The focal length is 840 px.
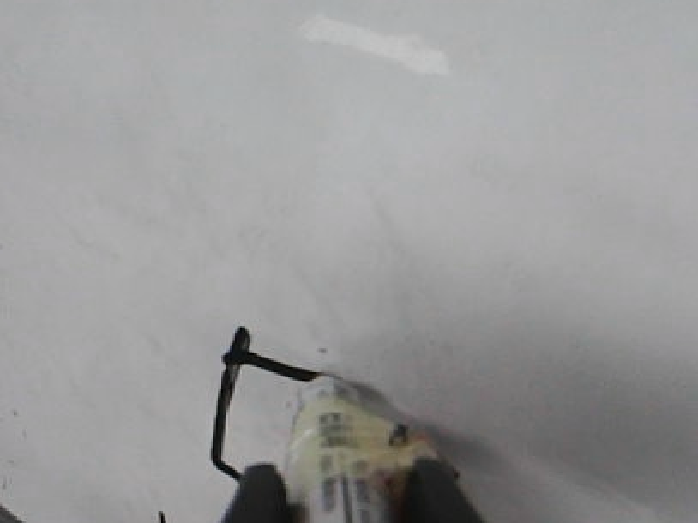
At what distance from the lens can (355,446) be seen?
0.302ft

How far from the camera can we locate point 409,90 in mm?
168

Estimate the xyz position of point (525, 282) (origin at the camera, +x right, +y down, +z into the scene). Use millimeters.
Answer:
(34, 4, 162)

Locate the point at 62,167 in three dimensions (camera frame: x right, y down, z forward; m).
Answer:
(-0.079, -0.026, 0.233)

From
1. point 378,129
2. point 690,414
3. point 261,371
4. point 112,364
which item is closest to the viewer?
point 690,414

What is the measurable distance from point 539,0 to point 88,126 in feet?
0.414

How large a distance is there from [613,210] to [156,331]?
12.7cm

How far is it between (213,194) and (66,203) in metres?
0.056

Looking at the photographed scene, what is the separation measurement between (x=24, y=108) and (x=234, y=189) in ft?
0.255

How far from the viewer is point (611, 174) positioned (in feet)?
0.488

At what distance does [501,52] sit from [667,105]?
0.031 meters

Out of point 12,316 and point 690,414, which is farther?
point 12,316

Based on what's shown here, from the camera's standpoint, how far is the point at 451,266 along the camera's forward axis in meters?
0.171

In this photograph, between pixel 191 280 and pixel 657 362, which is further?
pixel 191 280

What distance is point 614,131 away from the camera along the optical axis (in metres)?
0.147

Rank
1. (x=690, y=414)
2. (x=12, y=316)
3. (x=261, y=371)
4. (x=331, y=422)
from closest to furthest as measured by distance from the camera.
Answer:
1. (x=331, y=422)
2. (x=690, y=414)
3. (x=261, y=371)
4. (x=12, y=316)

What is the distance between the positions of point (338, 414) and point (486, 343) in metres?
0.072

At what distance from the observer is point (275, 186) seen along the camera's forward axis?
0.192m

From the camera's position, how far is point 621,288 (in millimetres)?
152

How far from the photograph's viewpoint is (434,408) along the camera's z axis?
180mm

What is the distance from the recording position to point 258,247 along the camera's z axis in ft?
0.653

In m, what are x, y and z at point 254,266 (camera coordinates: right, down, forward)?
(-0.023, 0.001, 0.201)

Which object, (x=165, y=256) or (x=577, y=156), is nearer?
(x=577, y=156)
